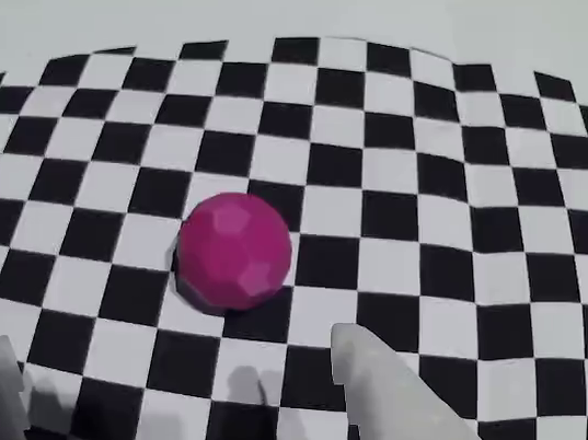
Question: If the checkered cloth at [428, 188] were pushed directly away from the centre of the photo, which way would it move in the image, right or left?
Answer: right

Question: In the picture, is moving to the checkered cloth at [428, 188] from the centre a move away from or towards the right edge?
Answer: towards

